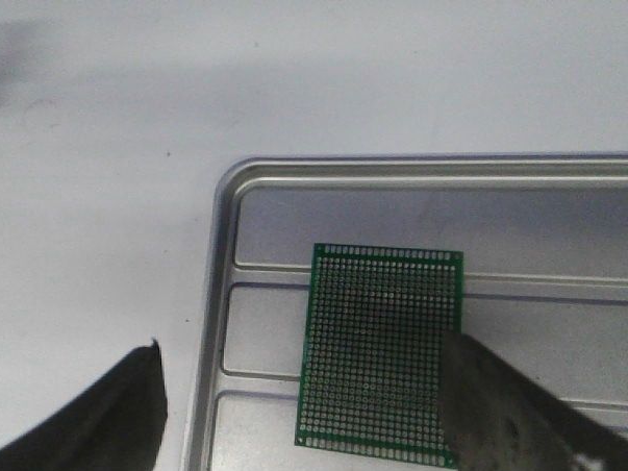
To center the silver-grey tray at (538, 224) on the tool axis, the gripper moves 95 millimeters to the right and 4 millimeters up.
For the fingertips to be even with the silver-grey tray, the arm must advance 98 millimeters.
